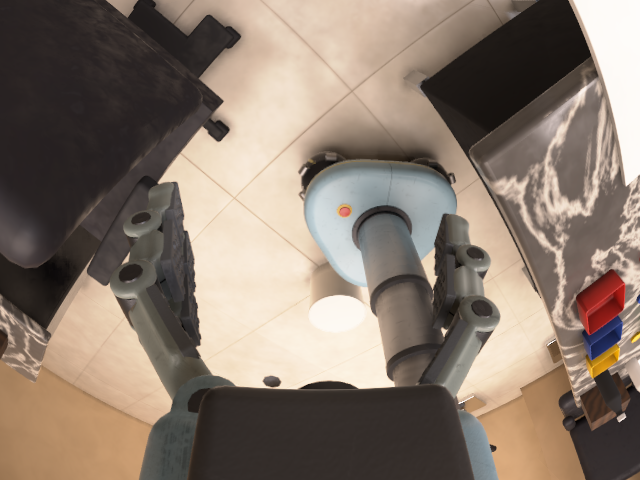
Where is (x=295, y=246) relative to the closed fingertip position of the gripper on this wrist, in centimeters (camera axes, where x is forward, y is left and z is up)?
(123.7, 10.2, -3.5)

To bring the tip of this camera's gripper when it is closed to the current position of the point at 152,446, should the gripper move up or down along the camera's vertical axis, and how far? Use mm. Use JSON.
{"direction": "down", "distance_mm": 43}

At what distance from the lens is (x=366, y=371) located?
2.034 meters

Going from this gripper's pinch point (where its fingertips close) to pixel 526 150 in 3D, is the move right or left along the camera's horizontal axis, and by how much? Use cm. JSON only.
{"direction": "right", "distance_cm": 23.9}

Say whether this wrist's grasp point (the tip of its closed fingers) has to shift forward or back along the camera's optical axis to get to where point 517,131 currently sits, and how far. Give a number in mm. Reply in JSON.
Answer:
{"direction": "forward", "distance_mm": 156}

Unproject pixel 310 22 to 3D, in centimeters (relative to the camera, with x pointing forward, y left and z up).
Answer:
(85.4, 3.0, 68.1)

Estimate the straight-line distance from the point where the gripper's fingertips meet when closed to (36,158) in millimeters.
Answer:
230

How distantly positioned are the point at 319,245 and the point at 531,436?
3053 millimetres

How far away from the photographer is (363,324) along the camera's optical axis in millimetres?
1717

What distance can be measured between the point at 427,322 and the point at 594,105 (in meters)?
0.517

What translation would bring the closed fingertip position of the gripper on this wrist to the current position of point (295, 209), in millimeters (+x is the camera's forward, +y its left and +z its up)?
(1126, 94, 114)

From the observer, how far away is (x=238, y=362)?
1.942 meters

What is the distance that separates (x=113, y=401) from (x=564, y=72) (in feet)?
12.639

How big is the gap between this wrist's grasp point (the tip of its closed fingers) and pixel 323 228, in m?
0.868

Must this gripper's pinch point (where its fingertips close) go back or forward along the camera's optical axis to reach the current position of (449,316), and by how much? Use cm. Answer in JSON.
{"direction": "back", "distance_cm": 3.9}

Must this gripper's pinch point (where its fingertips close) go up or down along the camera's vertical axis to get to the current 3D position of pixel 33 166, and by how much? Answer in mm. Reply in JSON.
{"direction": "up", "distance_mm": 50}

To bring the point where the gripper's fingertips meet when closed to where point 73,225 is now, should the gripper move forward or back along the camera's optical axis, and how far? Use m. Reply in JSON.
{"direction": "forward", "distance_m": 0.063}

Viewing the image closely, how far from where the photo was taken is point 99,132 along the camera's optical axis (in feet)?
0.828

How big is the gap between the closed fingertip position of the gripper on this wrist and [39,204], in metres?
0.200

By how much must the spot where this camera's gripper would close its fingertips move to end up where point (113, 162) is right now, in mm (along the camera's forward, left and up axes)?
(112, 193, 67)
